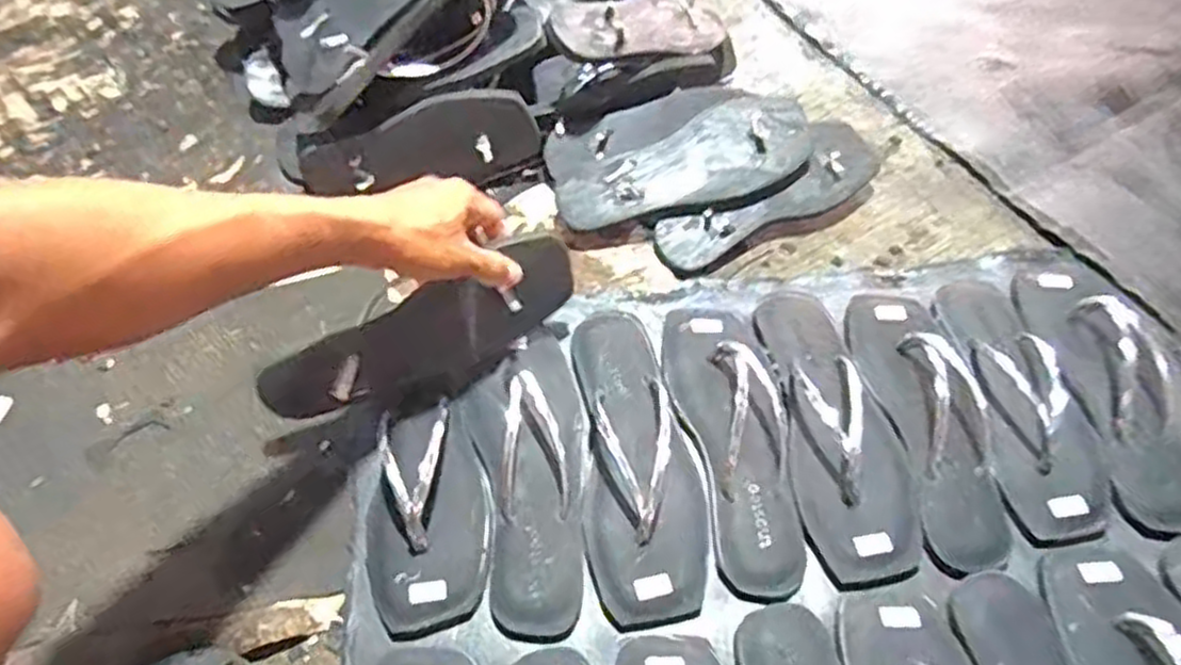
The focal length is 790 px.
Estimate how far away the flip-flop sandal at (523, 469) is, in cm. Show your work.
Edge pixels: (517, 350), (560, 640)
True size: about 22.0 cm
Apparent size = sqrt((560 - 517)^2 + (640 - 350)^2) = 293 px
Distance from the camera = focal length * true size / apparent size = 790 * 22.0 / 293 = 59.3 cm
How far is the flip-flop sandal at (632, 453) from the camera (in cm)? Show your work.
Edge pixels: (630, 314), (650, 627)
True size: about 23.9 cm
Apparent size = sqrt((650 - 630)^2 + (627 - 314)^2) = 314 px
Distance from the camera = focal length * true size / apparent size = 790 * 23.9 / 314 = 60.1 cm
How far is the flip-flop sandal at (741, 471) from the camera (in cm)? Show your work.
Edge pixels: (702, 310), (780, 599)
True size: about 23.1 cm
Apparent size = sqrt((780 - 702)^2 + (599 - 310)^2) = 299 px
Distance from the camera = focal length * true size / apparent size = 790 * 23.1 / 299 = 61.0 cm
